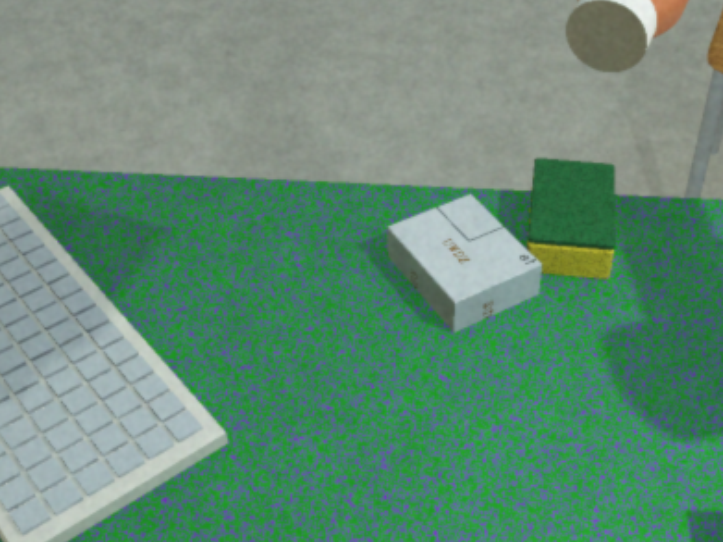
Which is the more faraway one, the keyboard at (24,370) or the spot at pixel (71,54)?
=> the spot at pixel (71,54)
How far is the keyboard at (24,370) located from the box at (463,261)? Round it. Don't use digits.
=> twenty-nine centimetres
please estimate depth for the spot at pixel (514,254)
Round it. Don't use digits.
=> sixty-nine centimetres
